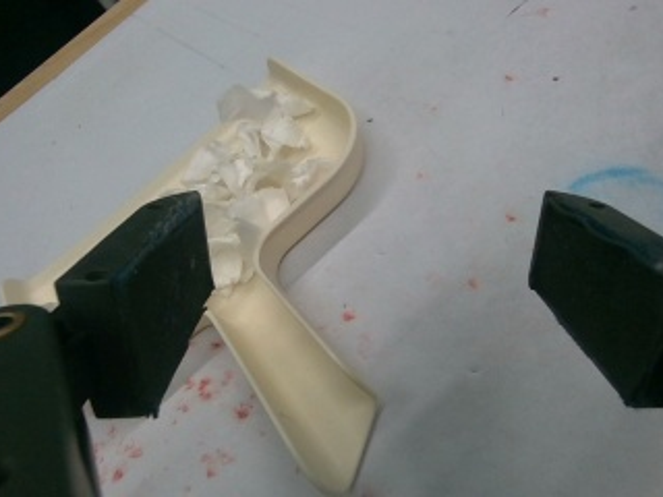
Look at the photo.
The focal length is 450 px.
The range offset of the surface at (351, 208) beyond the surface at (237, 437) is 32 millimetres.
Of the surface at (69, 117) and the surface at (274, 245), the shallower in depth is the surface at (274, 245).
Seen from the camera, the surface at (286, 334) lies at a depth of 170 millimetres.
In this image, the depth of the surface at (274, 440) is roughly 153 millimetres.
